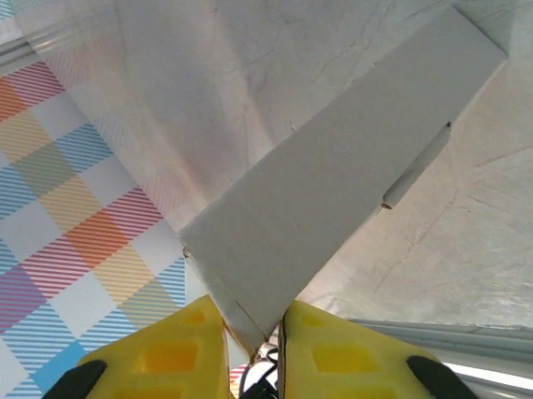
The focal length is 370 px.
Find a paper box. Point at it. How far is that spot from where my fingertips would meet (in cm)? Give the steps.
Where the fingertips would meet: at (254, 320), depth ≈ 9.3 cm
Paper box: at (338, 199), depth ≈ 9.2 cm
Ahead = object depth − fingertip depth = 9.2 − 9.3 = -0.1 cm
Right of the fingertips ≈ 2.1 cm
Down from the fingertips ≈ -3.1 cm
Distance = √(ahead² + right² + down²) = √((-0.1)² + 2.1² + (-3.1)²) = 3.7 cm
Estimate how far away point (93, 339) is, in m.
0.670
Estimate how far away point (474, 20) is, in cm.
12.9
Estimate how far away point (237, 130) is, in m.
0.303
